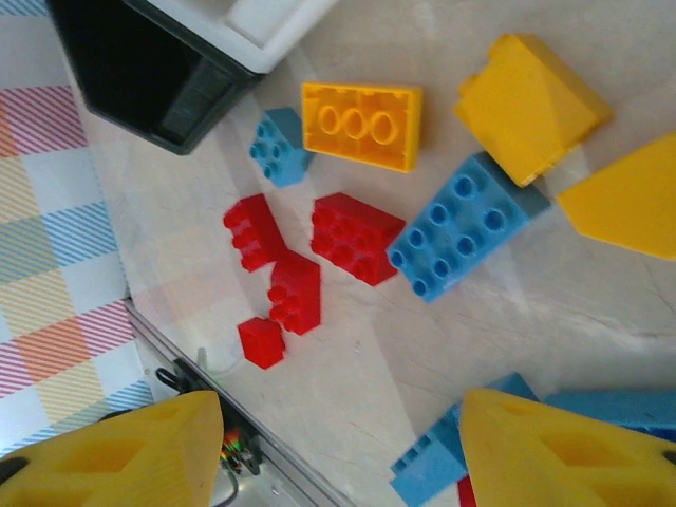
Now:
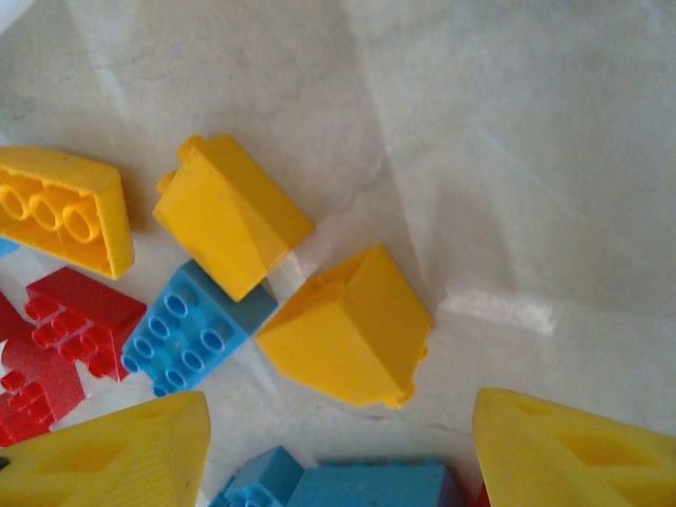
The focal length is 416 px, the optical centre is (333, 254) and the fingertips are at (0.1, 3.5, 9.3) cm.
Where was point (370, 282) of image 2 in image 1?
out of view
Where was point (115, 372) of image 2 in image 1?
[373, 277]
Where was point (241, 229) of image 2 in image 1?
[544, 108]
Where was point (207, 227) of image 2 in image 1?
[507, 113]
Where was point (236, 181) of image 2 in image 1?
[544, 64]
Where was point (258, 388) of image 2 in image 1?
[505, 302]
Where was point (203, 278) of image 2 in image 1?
[491, 165]
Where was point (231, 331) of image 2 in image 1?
[512, 213]
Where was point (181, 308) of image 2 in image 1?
[467, 192]
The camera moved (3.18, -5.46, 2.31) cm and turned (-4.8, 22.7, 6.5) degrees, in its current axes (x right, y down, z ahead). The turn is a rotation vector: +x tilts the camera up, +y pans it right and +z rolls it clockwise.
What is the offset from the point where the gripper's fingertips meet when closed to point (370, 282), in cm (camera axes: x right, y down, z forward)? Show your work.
In image 1: out of view, so can't triangulate
Estimated depth ~ 10.6 cm
Right of the camera = (x - centre x) * depth / focal length = (370 - 333) * 10.6 / 416 = 0.9 cm
Down from the camera = (y - centre y) * depth / focal length = (282 - 254) * 10.6 / 416 = 0.7 cm
From the fingertips = (right, down, depth) - fingertips = (0.9, 0.7, 10.6) - (0.1, 3.5, 9.3) = (0.8, -2.8, 1.3) cm
Would the fingertips close on that exact spot? no
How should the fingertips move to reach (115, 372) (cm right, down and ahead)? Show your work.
In image 1: (373, 277)
Lens distortion: small
With the camera's turn undone = (373, 277) rotated by (4.8, -22.7, -6.5) degrees = (205, 247)
Shift in y = 247 - 372 = -125 px
Pixels from centre = 247 - 254 = -7 px
Depth = (focal length * move down - pixels from centre * move ahead) / shift = (416 * (-5.46) - (-7) * 2.31) / (-125) = (-2271.36 - (-16.17)) / (-125) = -2255.19 / (-125) = 18.0 cm
Right of the camera = (x - centre x) * depth / focal length = (115 - 333) * 18.0 / 416 = -9.4 cm
Down from the camera = (y - centre y) * depth / focal length = (372 - 254) * 18.0 / 416 = 5.1 cm
From the fingertips = (right, down, depth) - fingertips = (-9.4, 5.1, 18.0) - (0.1, 3.5, 9.3) = (-9.5, 1.6, 8.7) cm
Would the fingertips close on that exact spot? no
